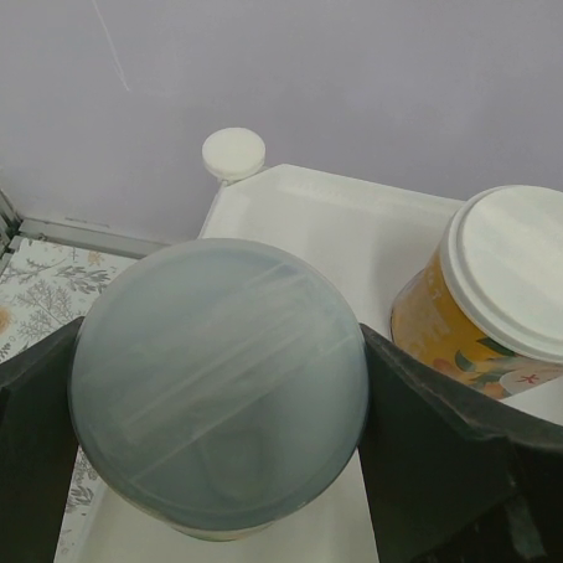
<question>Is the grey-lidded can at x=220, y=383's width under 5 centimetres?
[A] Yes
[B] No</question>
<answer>[B] No</answer>
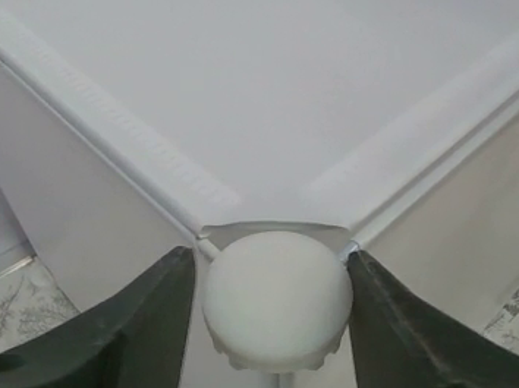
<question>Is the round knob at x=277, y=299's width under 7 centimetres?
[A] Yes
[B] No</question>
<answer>[A] Yes</answer>
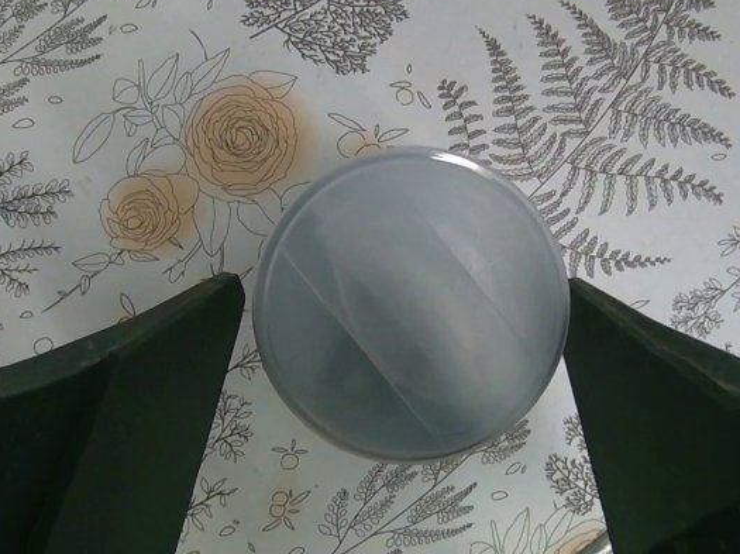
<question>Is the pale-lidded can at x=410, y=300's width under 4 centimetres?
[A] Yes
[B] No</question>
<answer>[B] No</answer>
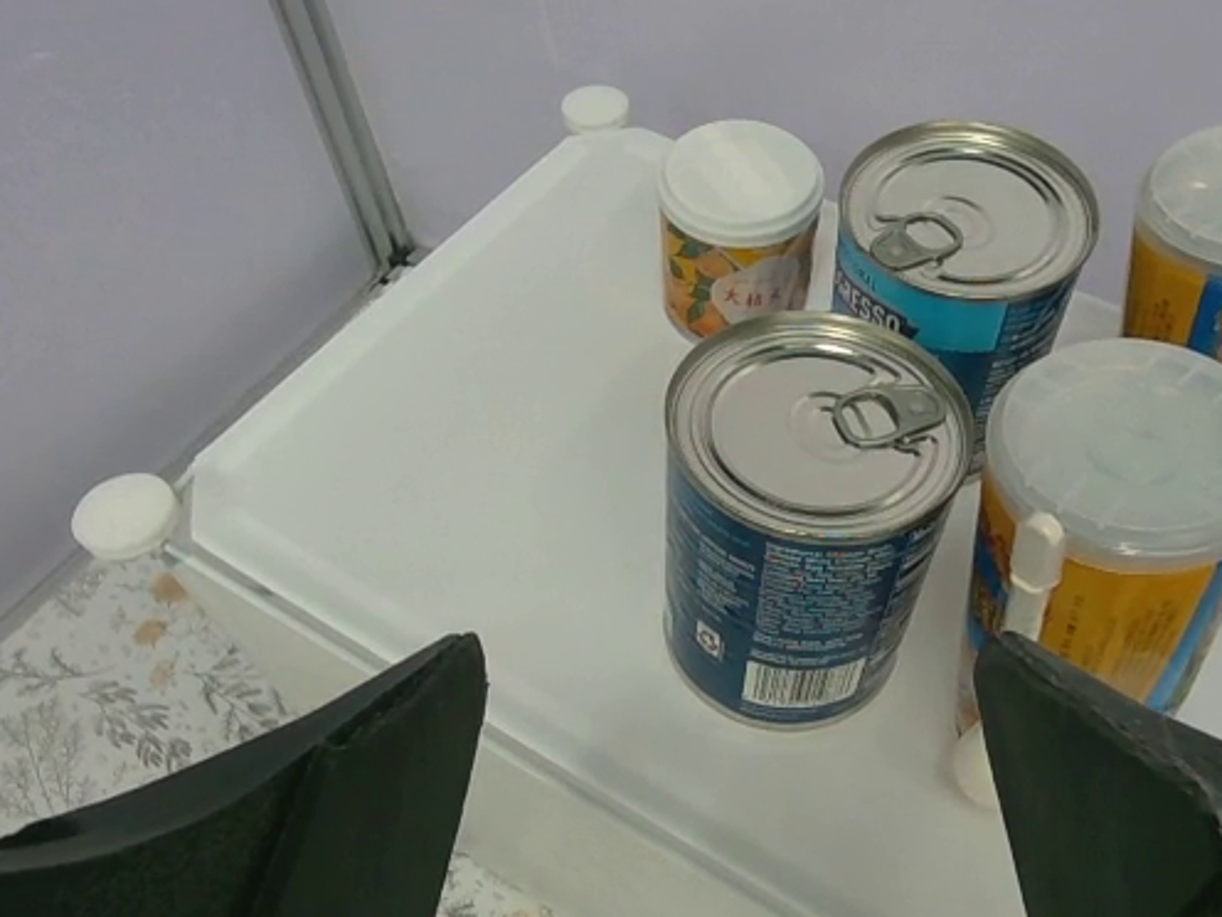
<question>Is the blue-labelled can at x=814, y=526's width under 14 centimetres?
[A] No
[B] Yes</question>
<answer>[B] Yes</answer>
